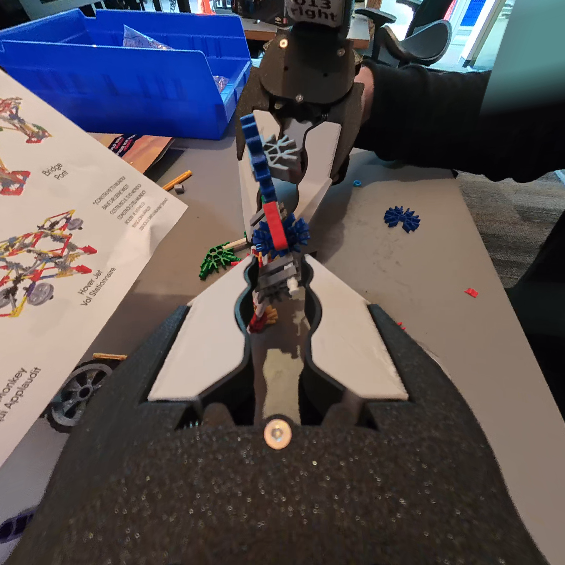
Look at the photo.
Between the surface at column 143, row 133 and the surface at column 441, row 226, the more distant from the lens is the surface at column 143, row 133.
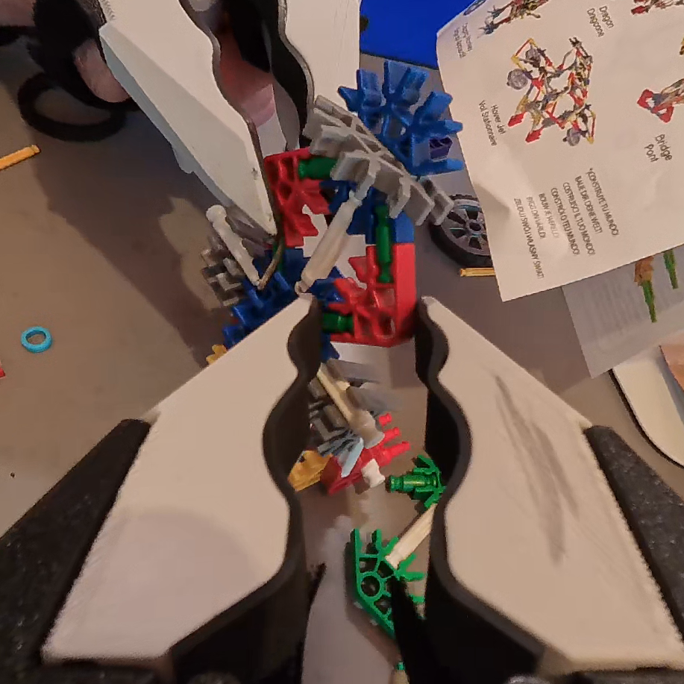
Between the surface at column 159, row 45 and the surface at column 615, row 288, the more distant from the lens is the surface at column 615, row 288.
